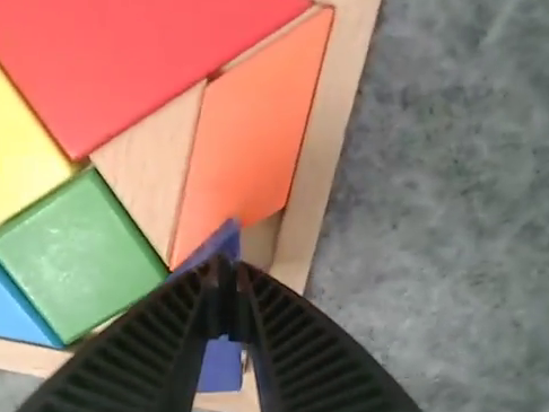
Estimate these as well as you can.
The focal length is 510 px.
1. Compute the depth of the red triangle at (107,45) in camera coordinates. A rough figure will do.
12 centimeters
2. Depth estimate for the point at (109,218), please. A rough figure will do.
13 centimeters
3. Which one's nearer, the point at (275,340) or the square wooden tray at (347,89)?
the point at (275,340)
4. Tell me the distance from the viewpoint to the green square at (73,254). A rough figure will do.
13 centimeters
5. The point at (219,85): less than 5.2 centimeters from camera? Answer yes or no.
no
6. Depth to the point at (356,16), please. A rough figure will do.
12 centimeters
